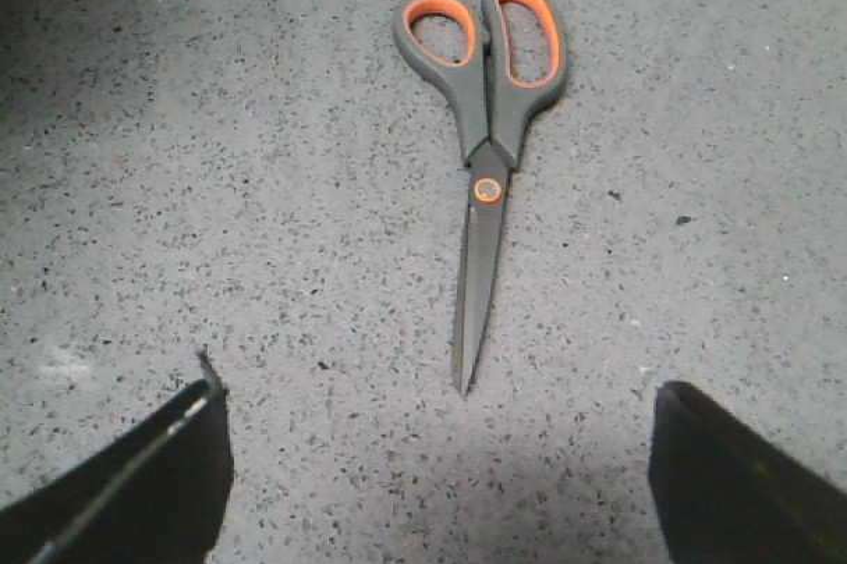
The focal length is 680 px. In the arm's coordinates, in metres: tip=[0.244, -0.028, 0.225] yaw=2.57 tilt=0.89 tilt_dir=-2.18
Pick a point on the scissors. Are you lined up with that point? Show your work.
Scissors: at (493, 103)
Where the gripper would land if lowered vertically: (437, 526)
Gap right in the image ≈ 0.027 m
Gap up in the image ≈ 0.166 m
Image right, in the arm's axes = (cos(yaw), sin(yaw)) = (cos(2.57), sin(2.57)) = (-0.841, 0.541)
Image up, in the arm's axes = (-sin(yaw), cos(yaw)) = (-0.541, -0.841)
Move = gap right × image right + gap up × image up = 0.027 × (-0.841, 0.541) + 0.166 × (-0.541, -0.841) = (-0.113, -0.125) m
Goal = tip + move = (0.244, -0.028) + (-0.113, -0.125) = (0.131, -0.153) m
Distance to move = √((-0.113)² + (-0.125)²) = 0.169 m
Lined up (within 0.02 m)? 0.169 ≥ 0.02, so no
